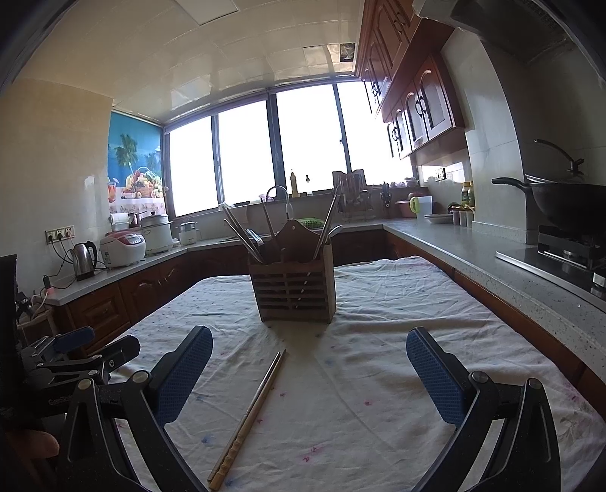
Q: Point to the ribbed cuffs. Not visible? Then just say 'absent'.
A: absent
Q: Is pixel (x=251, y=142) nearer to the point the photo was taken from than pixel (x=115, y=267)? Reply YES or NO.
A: NO
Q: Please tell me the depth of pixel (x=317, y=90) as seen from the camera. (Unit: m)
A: 1.90 m
